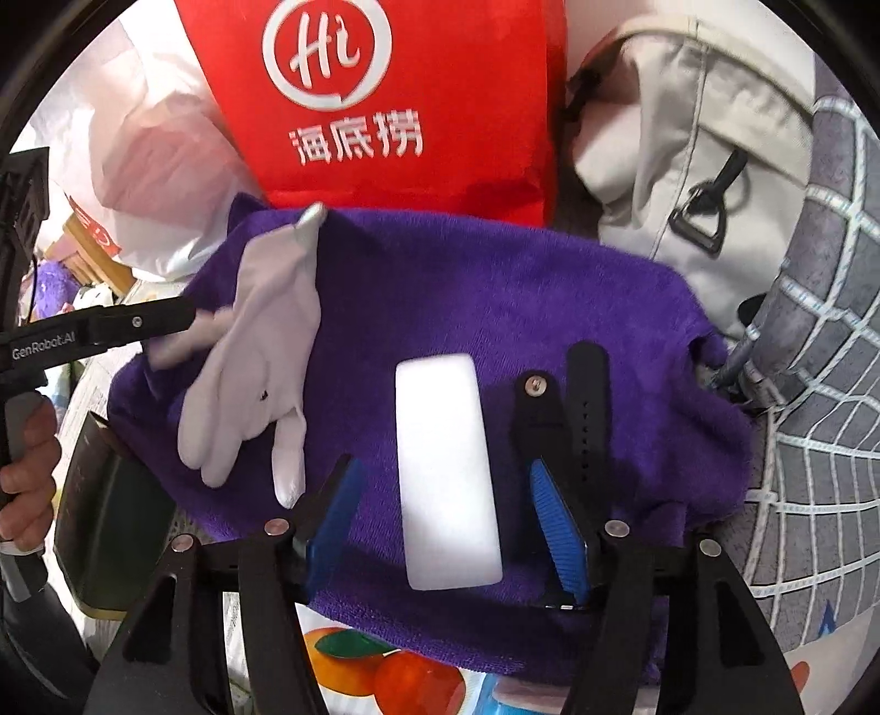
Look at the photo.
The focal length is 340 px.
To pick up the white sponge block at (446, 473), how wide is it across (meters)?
0.028 m
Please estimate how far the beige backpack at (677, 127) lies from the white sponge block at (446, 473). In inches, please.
7.5 in
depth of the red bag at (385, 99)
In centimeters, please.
13.3 cm
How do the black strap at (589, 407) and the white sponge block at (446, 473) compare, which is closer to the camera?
the white sponge block
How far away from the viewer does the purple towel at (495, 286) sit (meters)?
0.193 m
